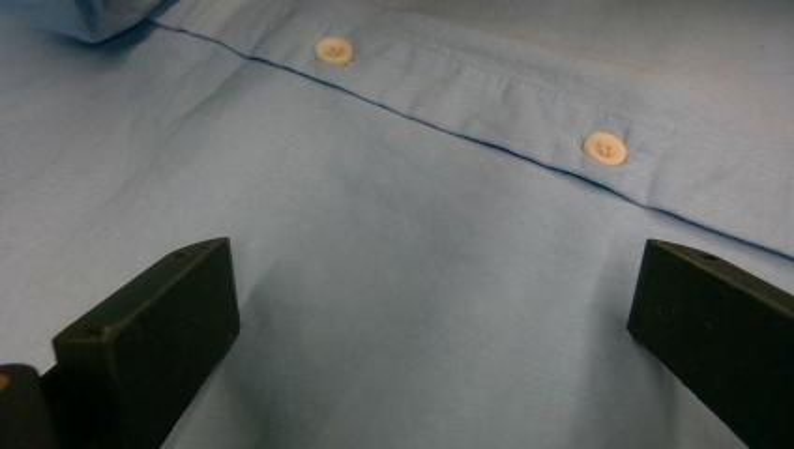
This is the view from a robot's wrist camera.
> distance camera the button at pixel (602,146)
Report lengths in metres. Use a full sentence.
The distance from the camera to the button at pixel (602,146) is 0.146m.
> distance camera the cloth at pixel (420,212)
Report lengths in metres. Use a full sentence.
The distance from the camera to the cloth at pixel (420,212) is 0.120m.
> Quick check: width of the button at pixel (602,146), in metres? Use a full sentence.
To fit around the button at pixel (602,146), the fingers should spread 0.015m.
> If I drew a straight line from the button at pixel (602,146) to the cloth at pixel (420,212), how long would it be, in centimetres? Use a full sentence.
The segment joining the button at pixel (602,146) and the cloth at pixel (420,212) has a length of 7.6cm.
